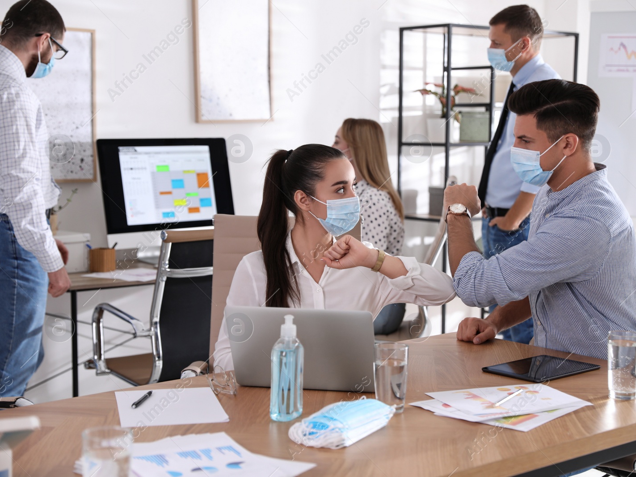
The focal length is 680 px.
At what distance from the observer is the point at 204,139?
137 inches

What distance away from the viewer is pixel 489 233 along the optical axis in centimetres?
324

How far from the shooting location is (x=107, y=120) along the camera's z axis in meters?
3.34

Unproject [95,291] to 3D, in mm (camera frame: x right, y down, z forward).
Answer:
(-1092, 261, 3372)

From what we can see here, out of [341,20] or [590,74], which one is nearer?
[341,20]

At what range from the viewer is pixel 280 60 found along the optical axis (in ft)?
12.9

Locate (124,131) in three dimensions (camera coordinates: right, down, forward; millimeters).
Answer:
(-957, -531, 3399)

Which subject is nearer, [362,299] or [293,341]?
[293,341]

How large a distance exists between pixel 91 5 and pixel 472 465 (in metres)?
2.91

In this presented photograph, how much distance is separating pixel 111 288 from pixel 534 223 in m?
1.73

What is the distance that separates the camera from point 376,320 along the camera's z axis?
111 inches

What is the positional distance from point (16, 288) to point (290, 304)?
127 centimetres

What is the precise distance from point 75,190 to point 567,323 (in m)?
2.40

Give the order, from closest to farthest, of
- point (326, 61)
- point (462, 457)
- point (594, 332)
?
point (462, 457)
point (594, 332)
point (326, 61)

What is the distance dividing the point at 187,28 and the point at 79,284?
4.96 ft

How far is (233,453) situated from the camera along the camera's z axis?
3.70 ft

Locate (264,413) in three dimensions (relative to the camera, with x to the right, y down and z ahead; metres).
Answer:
(-0.10, 0.34, 1.31)

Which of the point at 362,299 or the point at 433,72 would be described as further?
the point at 433,72

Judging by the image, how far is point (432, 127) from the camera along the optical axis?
14.5ft

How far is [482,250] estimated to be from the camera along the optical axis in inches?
182

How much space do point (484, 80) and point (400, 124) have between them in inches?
28.0

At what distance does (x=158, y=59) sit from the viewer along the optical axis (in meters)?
3.47

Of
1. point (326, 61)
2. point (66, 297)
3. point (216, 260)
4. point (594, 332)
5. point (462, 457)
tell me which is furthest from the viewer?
point (326, 61)
